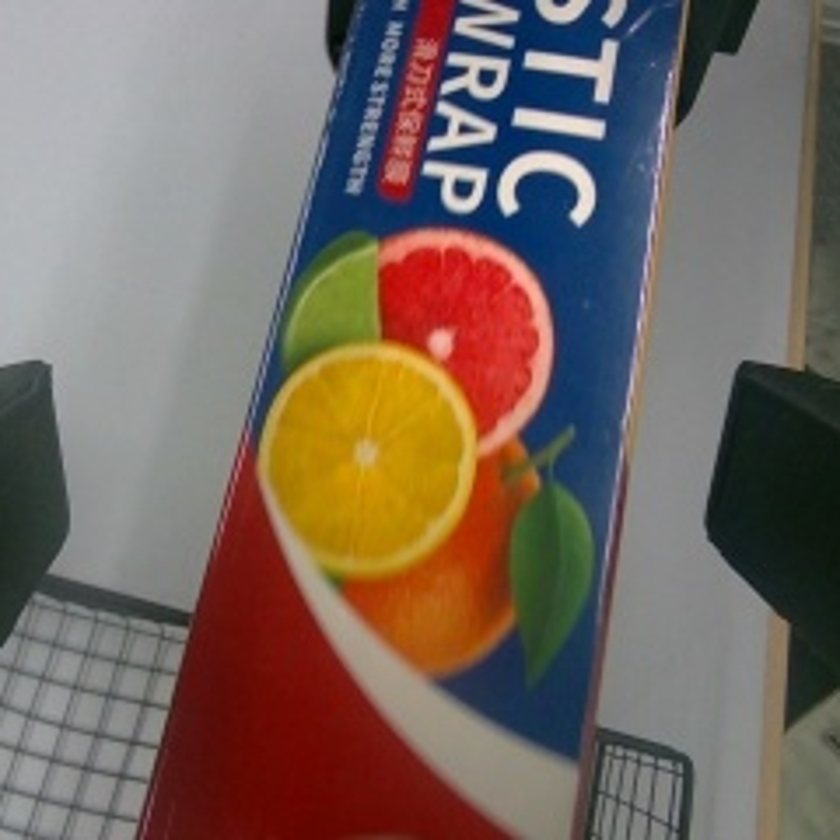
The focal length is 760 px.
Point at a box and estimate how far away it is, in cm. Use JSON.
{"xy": [390, 687], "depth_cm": 8.0}
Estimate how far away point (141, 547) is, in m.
0.298
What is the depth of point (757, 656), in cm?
27.8
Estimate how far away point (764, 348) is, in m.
0.316
